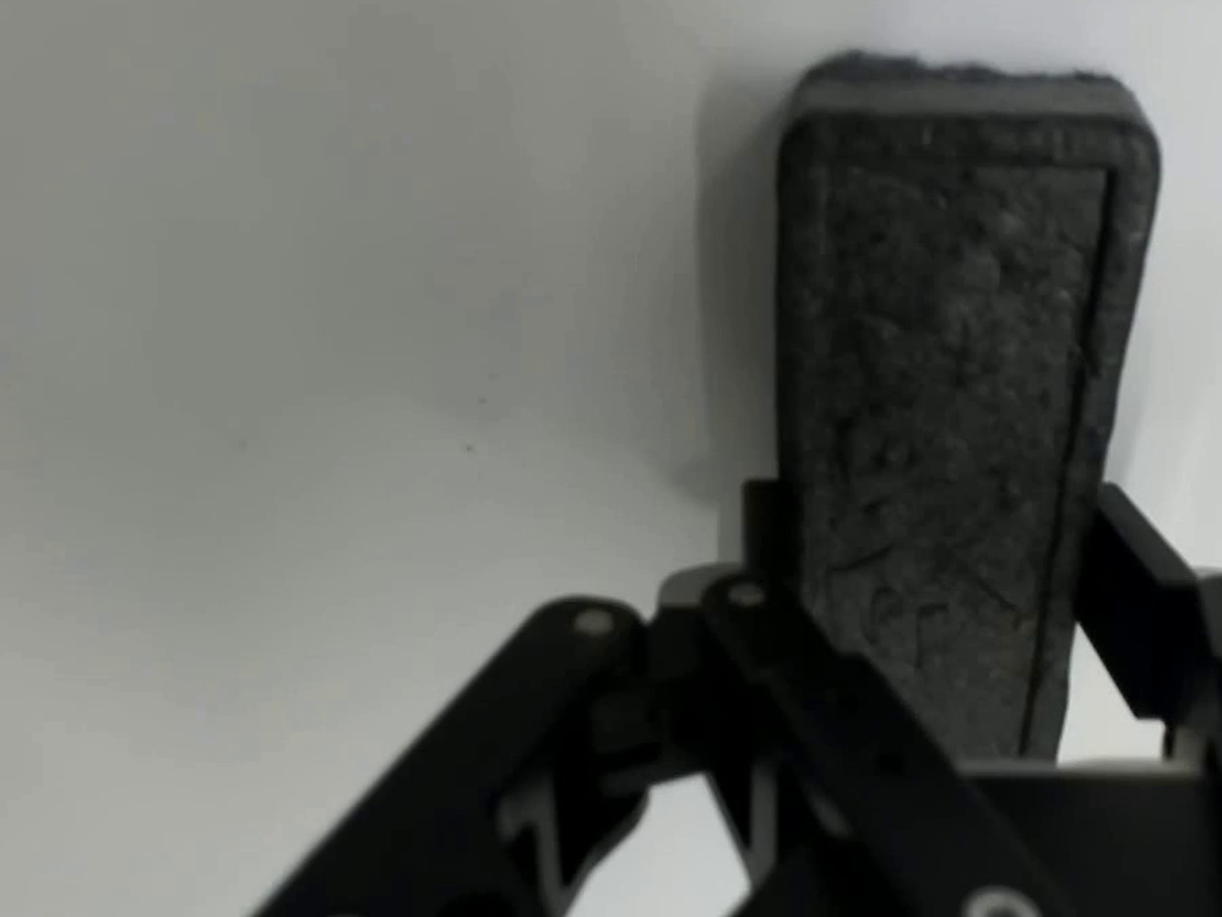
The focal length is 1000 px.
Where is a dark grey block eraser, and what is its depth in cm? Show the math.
Location: (971, 178)
Endpoints: (778, 394), (1112, 423)
Apparent size = sqrt((1112 - 778)^2 + (423 - 394)^2) = 335 px
True size ≈ 4.6 cm
Depth = focal length * true size / apparent size = 1000 * 4.6 / 335 = 13.7 cm
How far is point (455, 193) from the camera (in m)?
0.15
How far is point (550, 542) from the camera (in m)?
0.19
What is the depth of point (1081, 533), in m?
0.14
